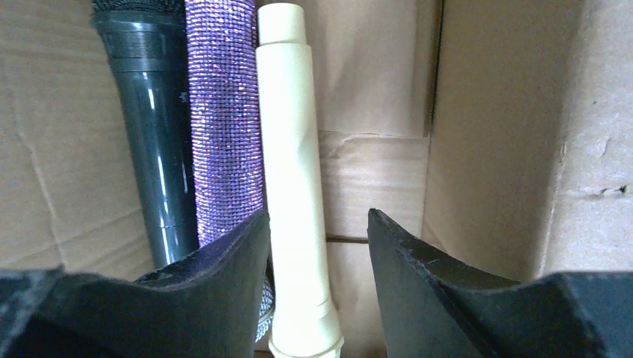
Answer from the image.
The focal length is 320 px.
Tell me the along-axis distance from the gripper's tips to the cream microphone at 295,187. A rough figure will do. 3 cm.
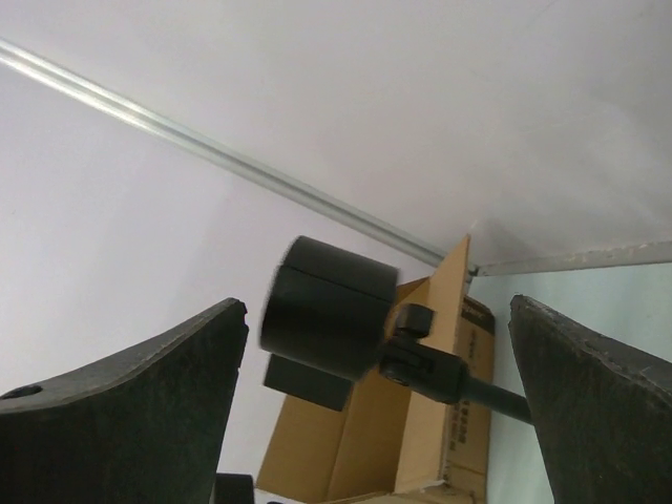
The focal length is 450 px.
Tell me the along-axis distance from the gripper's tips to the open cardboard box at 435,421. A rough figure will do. 7 cm.
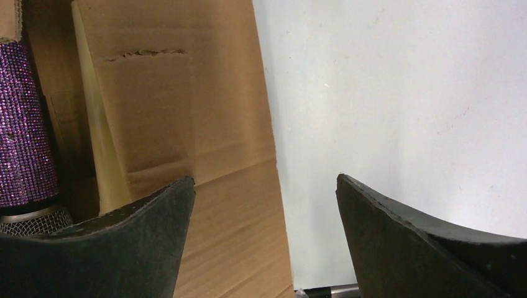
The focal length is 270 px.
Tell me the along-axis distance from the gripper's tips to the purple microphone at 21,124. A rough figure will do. 6 cm.
